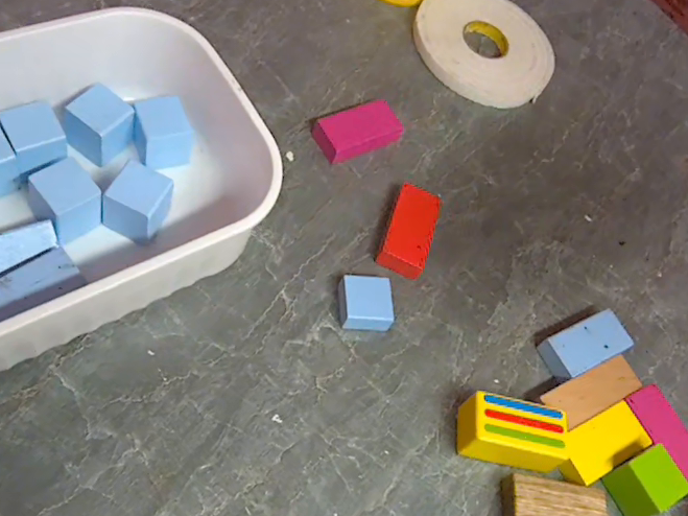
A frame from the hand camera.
Looking through the camera, pixel (186, 40) is about 43.7 cm away.
Looking through the camera, pixel (80, 75) is about 43.9 cm away.
Looking through the camera, pixel (22, 149) is about 40.1 cm away.
Looking through the camera, pixel (480, 0) is about 62.8 cm away.
Looking through the camera, pixel (339, 238) is about 47.2 cm away.
Looking through the camera, pixel (387, 134) is about 51.3 cm away.
